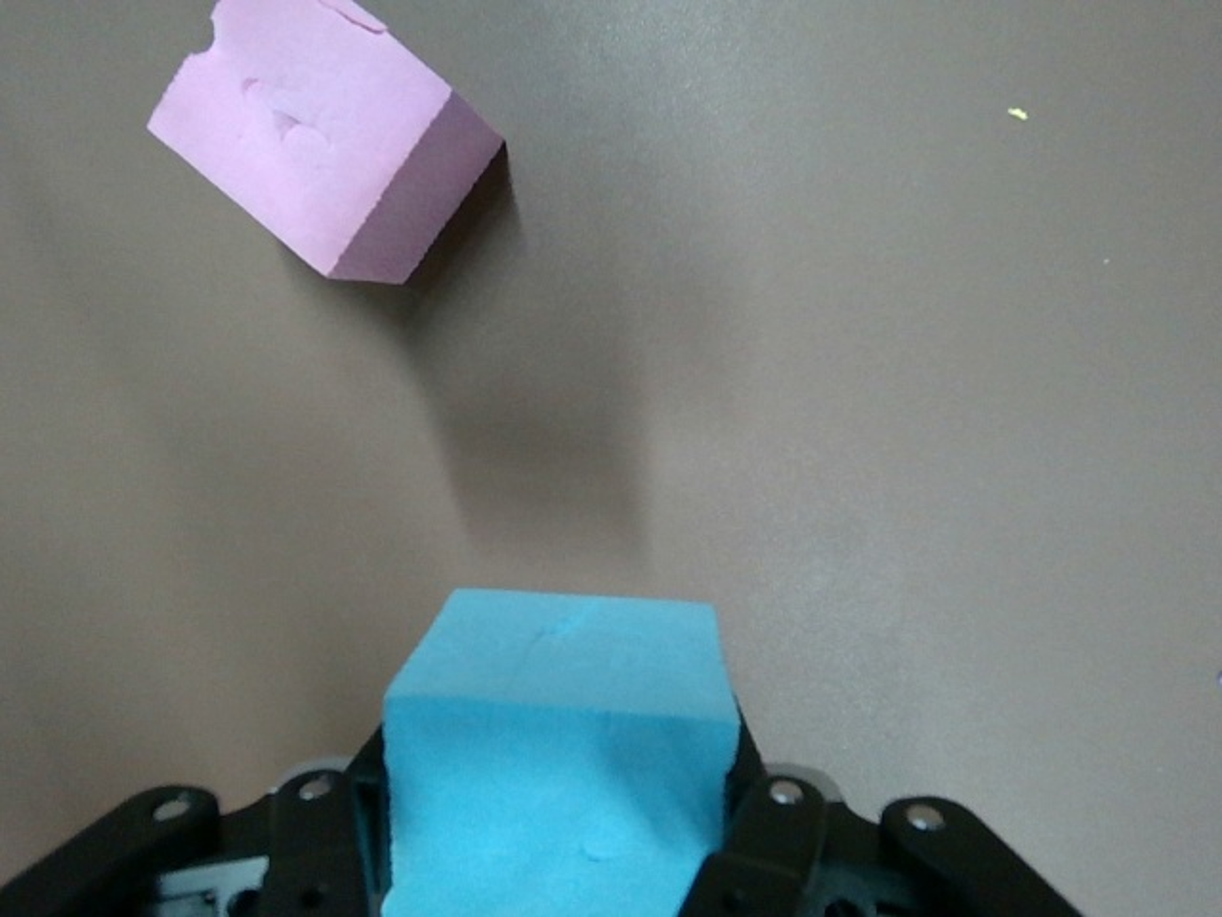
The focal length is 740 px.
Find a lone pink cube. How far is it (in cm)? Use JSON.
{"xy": [316, 144], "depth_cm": 19.2}
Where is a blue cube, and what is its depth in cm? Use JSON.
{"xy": [558, 736], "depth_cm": 12.0}
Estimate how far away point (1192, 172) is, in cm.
22.6
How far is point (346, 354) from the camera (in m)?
0.26
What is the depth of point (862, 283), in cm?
24.2
